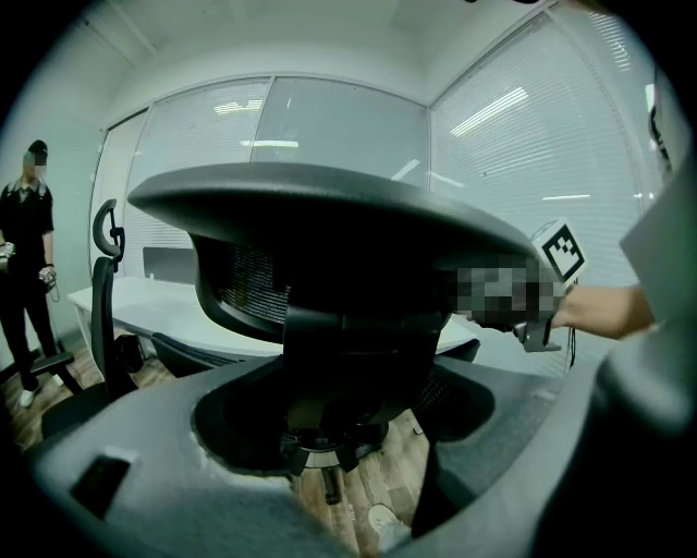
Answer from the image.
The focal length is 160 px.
In this image, the depth of the surface at (218,145) is roughly 76.3 cm.
In this image, the depth of the surface at (403,167) is roughly 103.7 cm.
As far as I can tell, the surface at (260,141) is 82.5 cm from the camera.
As the crow flies, the surface at (430,186) to the surface at (450,185) is 20.9 cm.
In the real scene, the surface at (488,337) and the surface at (218,145) are separated by 195.3 cm, point to point.
The surface at (430,186) sits 106.3 cm from the camera.
The Euclidean distance from the surface at (260,141) to the surface at (403,167) measures 100.3 cm.
